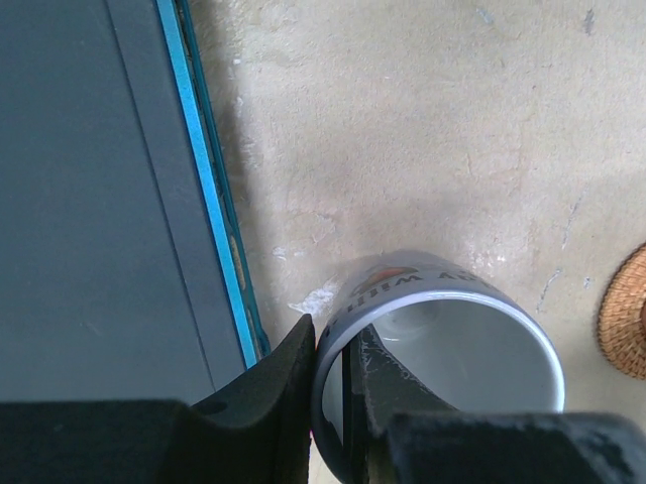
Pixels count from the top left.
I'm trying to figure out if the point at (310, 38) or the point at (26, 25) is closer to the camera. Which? the point at (26, 25)
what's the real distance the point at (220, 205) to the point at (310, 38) 3.4 inches
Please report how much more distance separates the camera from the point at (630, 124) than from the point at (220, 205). 1.6 inches
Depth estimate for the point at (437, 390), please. 6.5 inches
